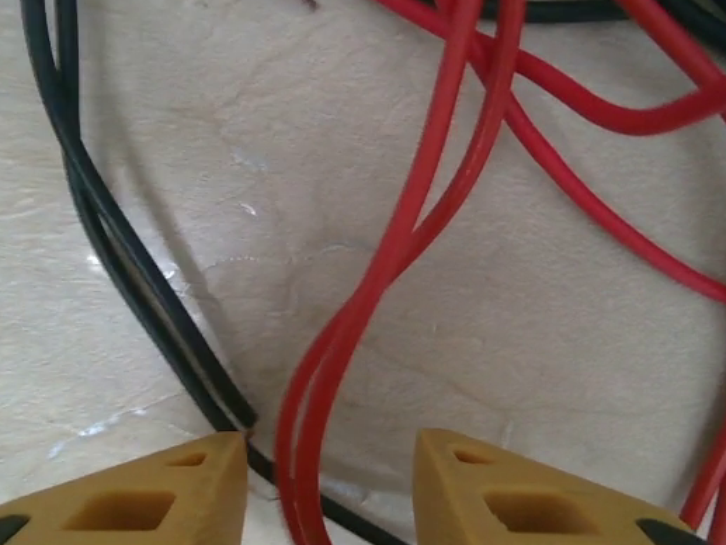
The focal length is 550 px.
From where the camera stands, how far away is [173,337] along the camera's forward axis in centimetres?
9.9

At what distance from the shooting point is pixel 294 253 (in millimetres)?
96

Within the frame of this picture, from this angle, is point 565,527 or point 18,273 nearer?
point 565,527

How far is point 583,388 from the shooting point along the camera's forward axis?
0.330 ft

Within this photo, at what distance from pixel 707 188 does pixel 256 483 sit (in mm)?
95

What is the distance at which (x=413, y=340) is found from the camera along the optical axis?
0.10 metres

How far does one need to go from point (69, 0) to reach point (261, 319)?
2.43 inches

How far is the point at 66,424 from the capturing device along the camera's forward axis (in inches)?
4.14

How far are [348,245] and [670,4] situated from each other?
0.06m

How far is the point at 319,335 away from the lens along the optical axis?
0.325ft

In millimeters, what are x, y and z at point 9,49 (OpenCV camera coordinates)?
(-60, -38, 88)

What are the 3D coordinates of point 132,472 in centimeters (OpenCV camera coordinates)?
(-3.2, 2.7, 7.5)

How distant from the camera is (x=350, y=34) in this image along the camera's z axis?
0.09 meters

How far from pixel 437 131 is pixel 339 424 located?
5.7 cm

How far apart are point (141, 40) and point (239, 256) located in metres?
0.04

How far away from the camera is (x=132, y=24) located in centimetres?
8.7

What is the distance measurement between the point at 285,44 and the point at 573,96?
46 mm

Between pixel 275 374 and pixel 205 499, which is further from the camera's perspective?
pixel 275 374

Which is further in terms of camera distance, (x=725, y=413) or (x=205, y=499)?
(x=725, y=413)

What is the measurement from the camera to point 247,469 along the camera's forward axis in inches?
4.17

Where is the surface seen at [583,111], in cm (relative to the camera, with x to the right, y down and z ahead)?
(3.4, -2.5, 8.7)
